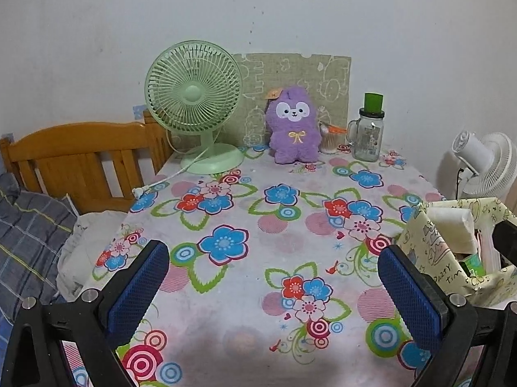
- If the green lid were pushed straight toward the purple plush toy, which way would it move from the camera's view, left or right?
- Left.
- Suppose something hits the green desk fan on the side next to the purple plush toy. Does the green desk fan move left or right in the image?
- Left.
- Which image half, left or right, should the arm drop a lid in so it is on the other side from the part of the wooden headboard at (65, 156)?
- Right.
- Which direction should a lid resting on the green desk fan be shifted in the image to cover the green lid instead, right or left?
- Right.
